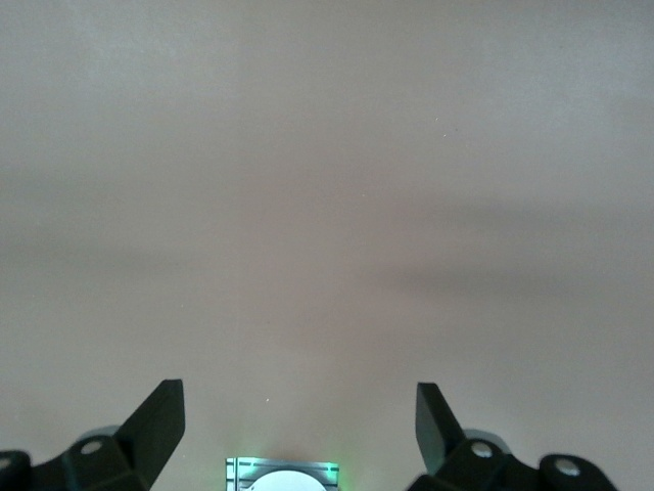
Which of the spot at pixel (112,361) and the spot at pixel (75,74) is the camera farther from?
the spot at pixel (112,361)
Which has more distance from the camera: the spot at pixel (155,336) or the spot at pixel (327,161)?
the spot at pixel (155,336)
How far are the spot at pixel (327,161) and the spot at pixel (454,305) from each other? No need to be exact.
27 centimetres
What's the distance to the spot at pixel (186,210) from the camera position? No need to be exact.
53 centimetres
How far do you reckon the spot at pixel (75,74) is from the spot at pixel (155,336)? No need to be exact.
36 centimetres
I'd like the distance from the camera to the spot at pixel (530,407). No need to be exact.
63 centimetres
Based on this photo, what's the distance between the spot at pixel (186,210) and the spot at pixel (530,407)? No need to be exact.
61 centimetres
